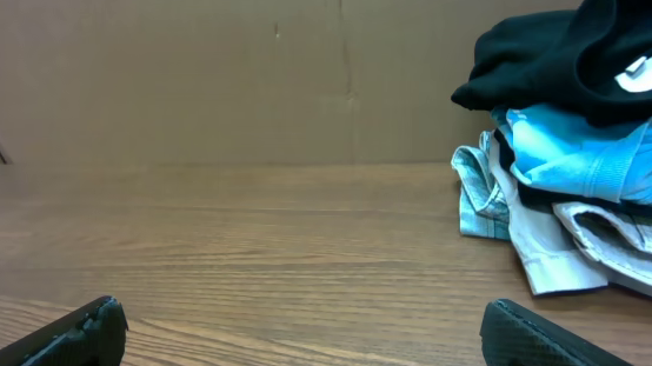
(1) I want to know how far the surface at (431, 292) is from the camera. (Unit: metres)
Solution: 0.361
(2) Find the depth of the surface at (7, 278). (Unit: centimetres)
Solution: 44.4
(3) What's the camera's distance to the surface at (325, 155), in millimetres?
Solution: 650
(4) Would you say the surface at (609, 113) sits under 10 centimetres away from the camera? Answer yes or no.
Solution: No
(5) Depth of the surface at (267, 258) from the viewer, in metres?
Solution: 0.432
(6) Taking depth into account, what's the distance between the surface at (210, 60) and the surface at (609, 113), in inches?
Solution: 20.8
